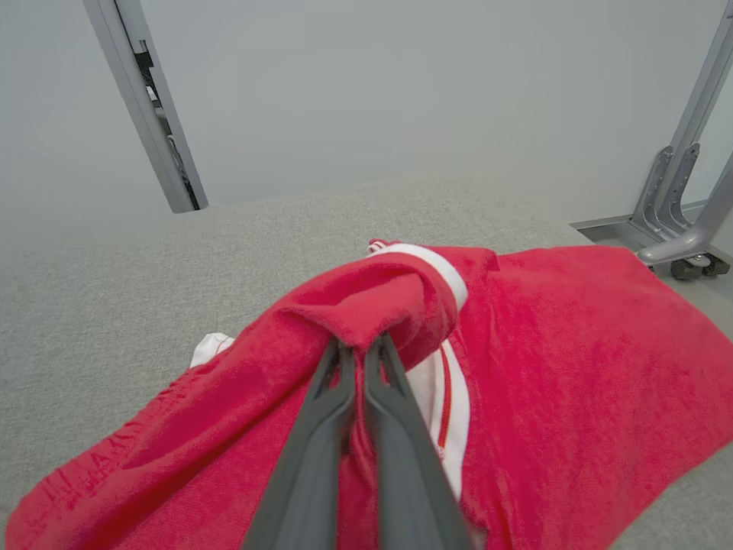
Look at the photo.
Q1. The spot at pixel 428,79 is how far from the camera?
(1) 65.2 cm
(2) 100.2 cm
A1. (1)

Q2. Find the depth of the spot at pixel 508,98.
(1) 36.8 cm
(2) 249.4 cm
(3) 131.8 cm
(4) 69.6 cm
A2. (4)

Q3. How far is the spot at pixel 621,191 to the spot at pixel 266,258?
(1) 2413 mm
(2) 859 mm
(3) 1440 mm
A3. (2)

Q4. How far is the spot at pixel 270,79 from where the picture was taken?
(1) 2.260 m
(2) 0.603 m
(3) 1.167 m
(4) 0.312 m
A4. (2)

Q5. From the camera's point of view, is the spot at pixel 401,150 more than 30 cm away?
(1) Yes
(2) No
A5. (1)

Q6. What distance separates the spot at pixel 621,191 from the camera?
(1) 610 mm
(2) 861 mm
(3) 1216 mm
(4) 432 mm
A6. (2)

